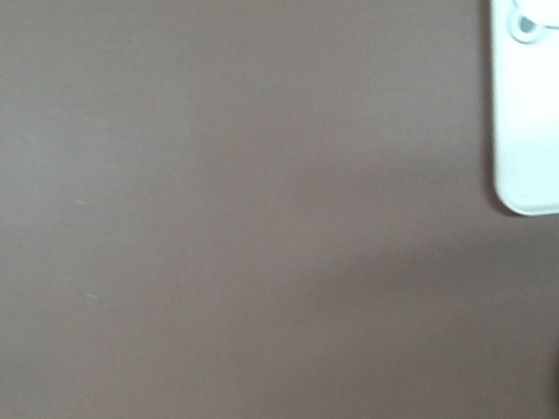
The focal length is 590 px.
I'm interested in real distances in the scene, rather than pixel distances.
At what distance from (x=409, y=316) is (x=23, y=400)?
371mm

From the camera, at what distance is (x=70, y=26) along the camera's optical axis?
51.3 cm

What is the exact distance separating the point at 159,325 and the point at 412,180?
0.269 metres

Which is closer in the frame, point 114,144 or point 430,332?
point 114,144

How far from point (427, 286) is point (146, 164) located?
28.4 cm

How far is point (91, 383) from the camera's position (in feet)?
1.754

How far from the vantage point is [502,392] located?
567 mm

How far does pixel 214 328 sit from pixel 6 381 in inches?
7.78

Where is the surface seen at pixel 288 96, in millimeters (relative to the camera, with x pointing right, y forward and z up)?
(8, 531, 99)

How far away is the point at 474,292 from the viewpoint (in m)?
0.558

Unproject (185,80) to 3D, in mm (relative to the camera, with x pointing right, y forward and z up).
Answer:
(-81, 523, 111)

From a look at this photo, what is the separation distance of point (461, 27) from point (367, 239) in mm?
206

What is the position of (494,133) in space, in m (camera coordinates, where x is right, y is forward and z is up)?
(0.197, 0.545, 0.069)

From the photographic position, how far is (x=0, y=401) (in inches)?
20.83

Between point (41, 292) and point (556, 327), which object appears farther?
point (556, 327)

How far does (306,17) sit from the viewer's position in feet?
1.732

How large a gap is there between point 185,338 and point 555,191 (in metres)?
0.373

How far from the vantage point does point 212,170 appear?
53.0 cm

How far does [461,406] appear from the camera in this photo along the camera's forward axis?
1.854 feet

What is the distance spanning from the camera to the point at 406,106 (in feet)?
1.772

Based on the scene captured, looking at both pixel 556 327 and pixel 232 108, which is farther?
pixel 556 327
